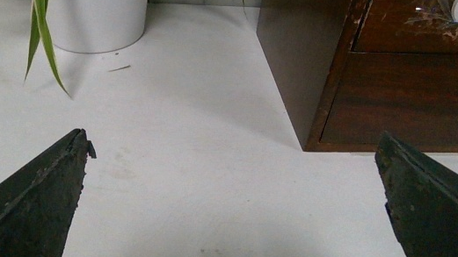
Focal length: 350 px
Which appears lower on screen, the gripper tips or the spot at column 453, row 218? The spot at column 453, row 218.
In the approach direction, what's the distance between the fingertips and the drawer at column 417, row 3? Approx. 163mm.
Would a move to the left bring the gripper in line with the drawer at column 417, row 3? No.
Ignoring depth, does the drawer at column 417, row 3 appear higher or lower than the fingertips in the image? Higher.
